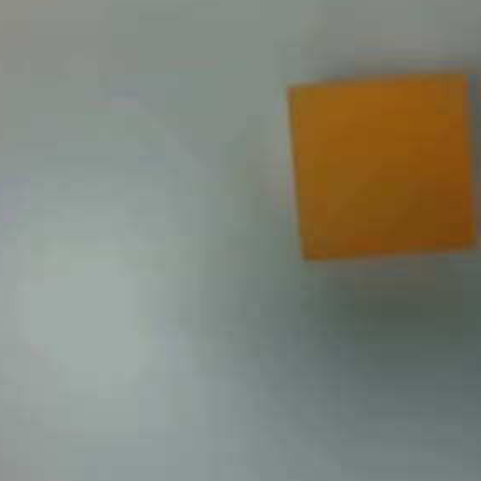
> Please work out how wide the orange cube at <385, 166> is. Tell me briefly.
Approximately 4.2 cm.
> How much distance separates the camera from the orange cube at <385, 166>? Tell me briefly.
Roughly 23.7 cm from the viewpoint.
